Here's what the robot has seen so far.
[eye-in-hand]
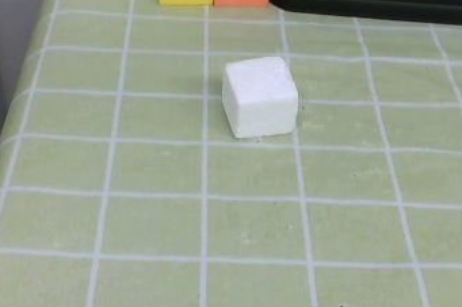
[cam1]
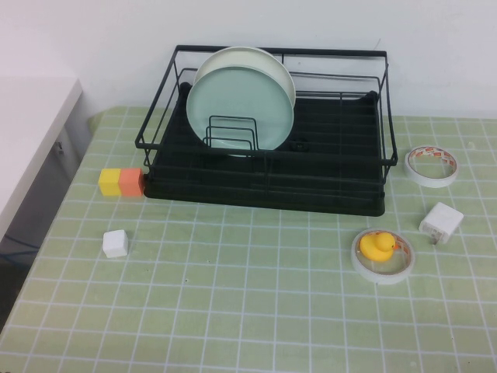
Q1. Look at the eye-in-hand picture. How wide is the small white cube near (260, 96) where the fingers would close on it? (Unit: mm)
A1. Approximately 42 mm.

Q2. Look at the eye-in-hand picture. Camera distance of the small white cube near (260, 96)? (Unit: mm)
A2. 436 mm.

